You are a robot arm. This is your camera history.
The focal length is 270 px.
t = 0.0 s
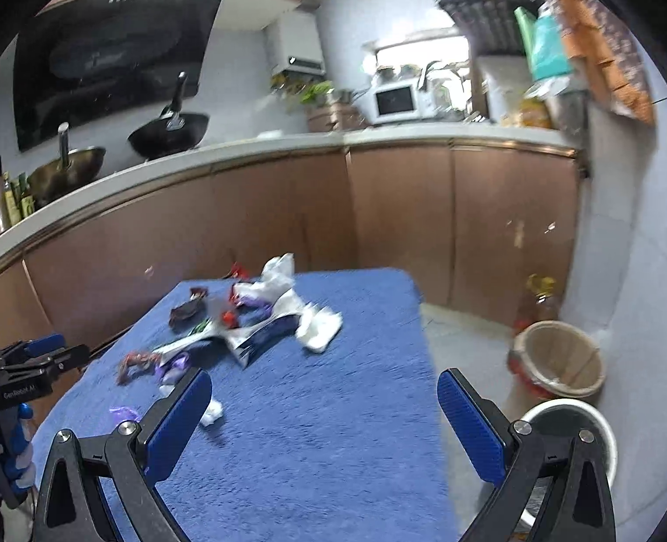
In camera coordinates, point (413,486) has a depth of 16.4 cm.
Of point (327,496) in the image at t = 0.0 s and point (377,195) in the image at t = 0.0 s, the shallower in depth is point (327,496) in the image at t = 0.0 s.
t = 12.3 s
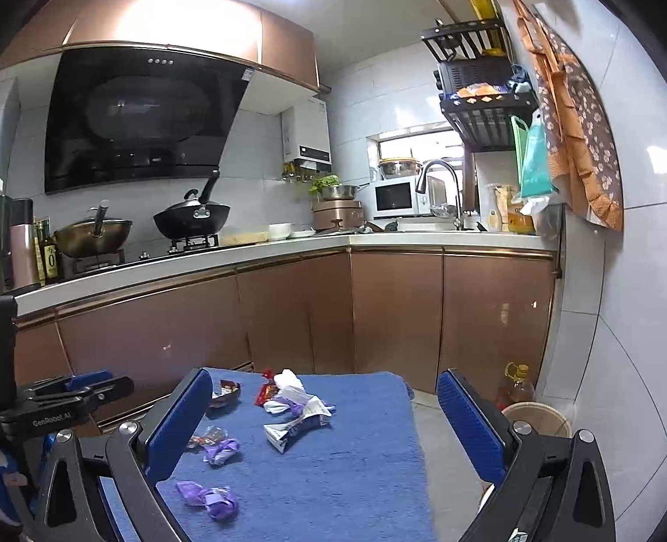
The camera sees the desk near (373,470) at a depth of 33.7 cm.
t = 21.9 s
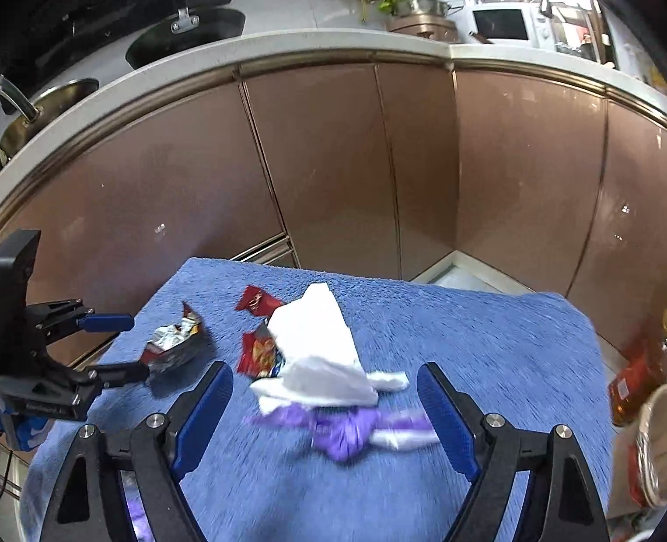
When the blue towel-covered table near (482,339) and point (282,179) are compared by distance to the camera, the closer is the blue towel-covered table near (482,339).
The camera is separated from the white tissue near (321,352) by 15.9 cm.
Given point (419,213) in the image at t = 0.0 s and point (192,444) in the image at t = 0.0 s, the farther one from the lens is point (419,213) in the image at t = 0.0 s.
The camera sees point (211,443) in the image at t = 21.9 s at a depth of 16.8 cm.
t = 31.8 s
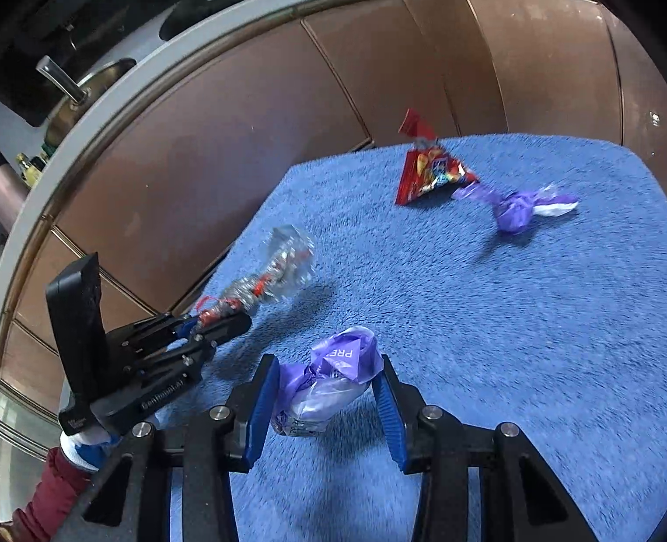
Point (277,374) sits 10.0 cm from the camera.
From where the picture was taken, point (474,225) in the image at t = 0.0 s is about 83.0 cm away.
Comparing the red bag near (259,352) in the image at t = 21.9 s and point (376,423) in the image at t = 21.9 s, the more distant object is the red bag near (259,352) in the image at t = 21.9 s.
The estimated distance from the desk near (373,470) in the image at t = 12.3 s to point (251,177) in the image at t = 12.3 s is 151.2 cm.
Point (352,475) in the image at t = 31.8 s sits 12.6 cm from the camera.
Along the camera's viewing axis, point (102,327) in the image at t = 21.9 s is 18.0 cm out.
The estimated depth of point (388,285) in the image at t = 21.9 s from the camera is 27.6 cm.
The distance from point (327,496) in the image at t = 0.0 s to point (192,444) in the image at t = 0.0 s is 16.5 cm.
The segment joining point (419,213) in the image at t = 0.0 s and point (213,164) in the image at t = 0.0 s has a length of 71.8 cm.
